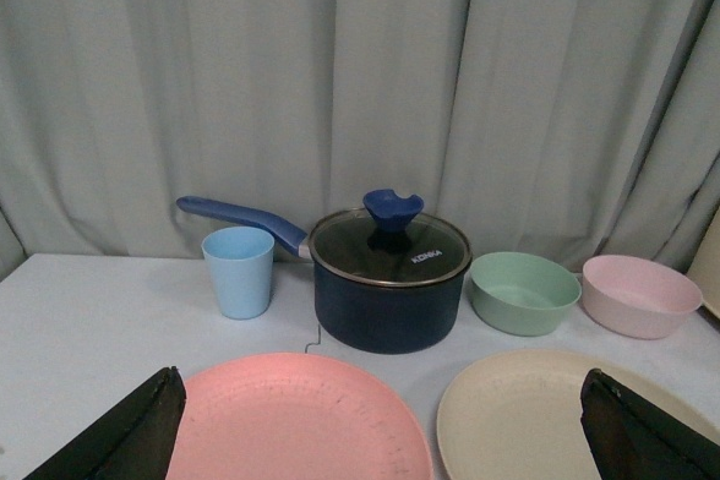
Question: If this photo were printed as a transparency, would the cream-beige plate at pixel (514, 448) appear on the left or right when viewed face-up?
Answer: right

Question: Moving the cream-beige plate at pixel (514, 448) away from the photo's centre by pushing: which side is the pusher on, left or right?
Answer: left

